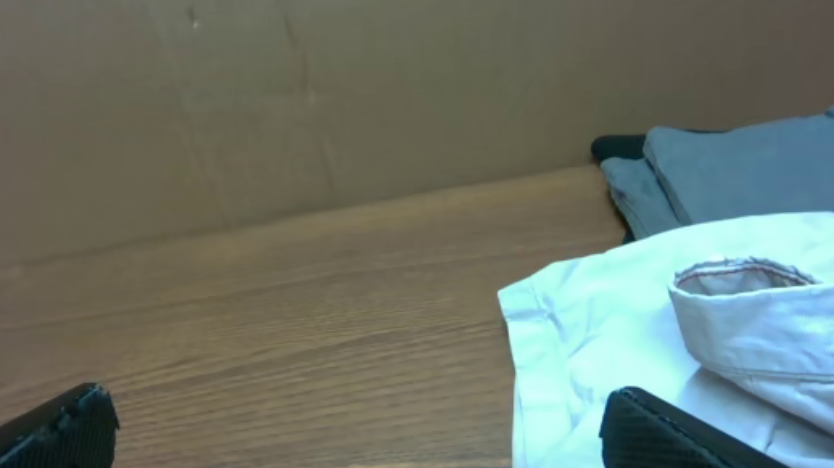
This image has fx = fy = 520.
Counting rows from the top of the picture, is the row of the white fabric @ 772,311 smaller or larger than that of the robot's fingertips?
smaller
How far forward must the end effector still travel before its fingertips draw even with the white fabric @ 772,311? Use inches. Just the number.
4.1
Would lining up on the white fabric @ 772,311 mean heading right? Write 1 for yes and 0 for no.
1
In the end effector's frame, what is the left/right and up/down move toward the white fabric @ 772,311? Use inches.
6.6 right, 1.9 down
